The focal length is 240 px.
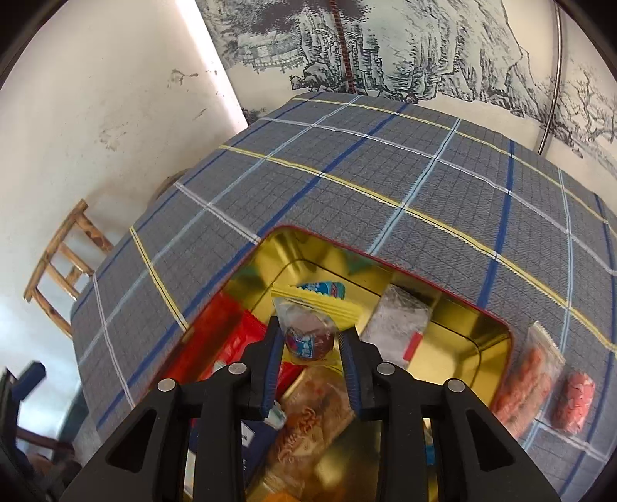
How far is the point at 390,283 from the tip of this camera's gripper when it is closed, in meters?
0.058

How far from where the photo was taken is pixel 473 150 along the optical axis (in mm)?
251

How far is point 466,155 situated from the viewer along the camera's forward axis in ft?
0.809

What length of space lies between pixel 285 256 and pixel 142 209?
85.8 cm

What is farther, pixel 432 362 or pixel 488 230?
pixel 488 230

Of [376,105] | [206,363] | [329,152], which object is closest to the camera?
[206,363]

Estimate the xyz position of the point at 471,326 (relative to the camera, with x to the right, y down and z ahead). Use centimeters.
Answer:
(10.2, 4.1, 12.0)

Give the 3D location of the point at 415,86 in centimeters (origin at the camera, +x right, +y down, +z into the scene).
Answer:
(24.3, -40.1, 39.2)

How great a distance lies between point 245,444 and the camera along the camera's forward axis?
0.346 ft

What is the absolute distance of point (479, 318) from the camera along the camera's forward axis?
10.9cm

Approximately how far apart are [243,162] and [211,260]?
17.7 cm

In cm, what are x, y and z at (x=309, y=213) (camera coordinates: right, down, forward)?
(0.0, -4.9, 23.7)

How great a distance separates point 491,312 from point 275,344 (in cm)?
16.5

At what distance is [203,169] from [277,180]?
0.164 metres

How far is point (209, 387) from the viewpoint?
0.066 meters

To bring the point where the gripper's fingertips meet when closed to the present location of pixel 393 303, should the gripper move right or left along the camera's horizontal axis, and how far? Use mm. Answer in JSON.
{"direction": "right", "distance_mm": 52}

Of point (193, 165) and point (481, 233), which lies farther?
point (193, 165)

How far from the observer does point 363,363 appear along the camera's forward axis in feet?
0.272

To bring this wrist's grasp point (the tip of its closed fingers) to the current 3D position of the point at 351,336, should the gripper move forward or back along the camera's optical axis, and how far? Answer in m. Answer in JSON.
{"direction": "back", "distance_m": 0.028}

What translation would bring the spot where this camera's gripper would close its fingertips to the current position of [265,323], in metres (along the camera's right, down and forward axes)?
(-0.035, 0.012, 0.049)

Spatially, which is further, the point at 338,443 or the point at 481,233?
the point at 481,233

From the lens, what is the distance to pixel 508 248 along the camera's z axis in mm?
167

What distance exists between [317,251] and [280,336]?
0.078 meters

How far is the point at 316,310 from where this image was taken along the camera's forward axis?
11.0cm

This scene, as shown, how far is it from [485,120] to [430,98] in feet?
0.449

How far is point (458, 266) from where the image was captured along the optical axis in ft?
0.565

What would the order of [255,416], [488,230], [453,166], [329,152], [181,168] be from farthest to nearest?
[181,168] > [329,152] > [453,166] > [488,230] > [255,416]
